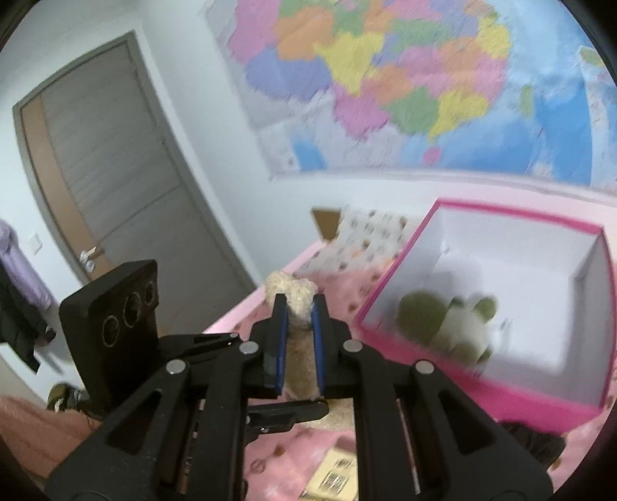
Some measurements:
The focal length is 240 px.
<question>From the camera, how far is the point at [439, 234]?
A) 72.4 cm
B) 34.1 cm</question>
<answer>B</answer>
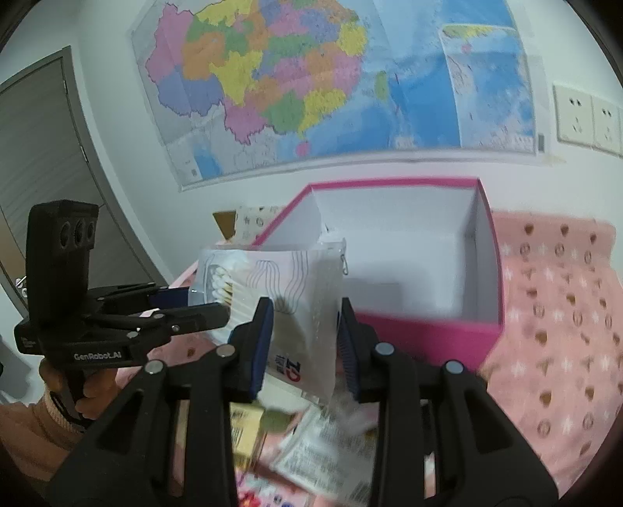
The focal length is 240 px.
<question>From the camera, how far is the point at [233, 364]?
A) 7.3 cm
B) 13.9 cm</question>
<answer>A</answer>
